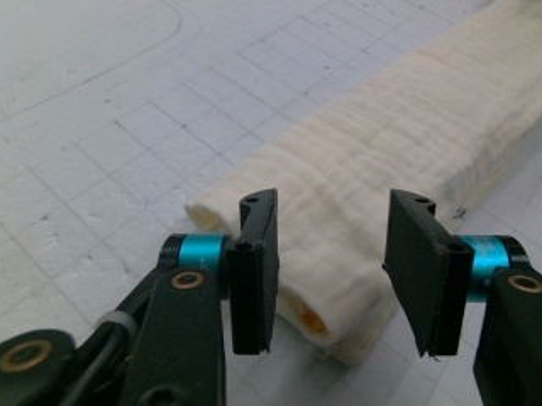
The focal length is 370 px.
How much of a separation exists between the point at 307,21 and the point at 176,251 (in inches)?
8.14

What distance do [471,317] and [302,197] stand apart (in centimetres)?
7.6

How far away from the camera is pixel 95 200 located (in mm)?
149

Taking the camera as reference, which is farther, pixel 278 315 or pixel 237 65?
pixel 237 65

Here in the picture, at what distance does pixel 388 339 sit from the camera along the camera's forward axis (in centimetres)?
12.3

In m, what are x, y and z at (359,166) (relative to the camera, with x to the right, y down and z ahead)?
(0.037, -0.015, 0.149)

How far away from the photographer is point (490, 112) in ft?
0.546

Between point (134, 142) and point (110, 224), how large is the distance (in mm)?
42

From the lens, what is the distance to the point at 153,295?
6.7cm

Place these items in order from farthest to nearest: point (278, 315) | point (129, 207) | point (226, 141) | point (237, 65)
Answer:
1. point (237, 65)
2. point (226, 141)
3. point (129, 207)
4. point (278, 315)

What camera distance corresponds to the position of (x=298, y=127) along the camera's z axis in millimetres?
165

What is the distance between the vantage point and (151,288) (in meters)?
0.074

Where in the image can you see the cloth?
(346, 254)

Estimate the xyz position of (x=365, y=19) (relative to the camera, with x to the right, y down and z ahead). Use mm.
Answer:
(64, -125, 245)

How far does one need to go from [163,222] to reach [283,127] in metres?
0.074

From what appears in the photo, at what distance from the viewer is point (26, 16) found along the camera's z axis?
0.700 ft

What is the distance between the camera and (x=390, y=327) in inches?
4.77

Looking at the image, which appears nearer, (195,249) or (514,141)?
(195,249)
